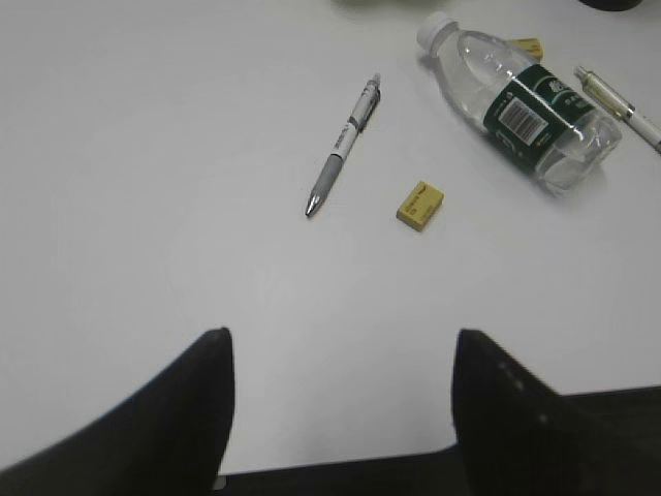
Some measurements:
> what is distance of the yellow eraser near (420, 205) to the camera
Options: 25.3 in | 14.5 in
14.5 in
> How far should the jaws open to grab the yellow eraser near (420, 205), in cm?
2.3 cm
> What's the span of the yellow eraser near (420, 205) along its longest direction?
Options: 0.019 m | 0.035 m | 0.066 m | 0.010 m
0.035 m
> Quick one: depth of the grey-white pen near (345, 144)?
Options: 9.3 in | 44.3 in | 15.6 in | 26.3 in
15.6 in
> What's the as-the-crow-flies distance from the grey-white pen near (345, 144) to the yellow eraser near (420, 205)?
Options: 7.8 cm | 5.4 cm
7.8 cm
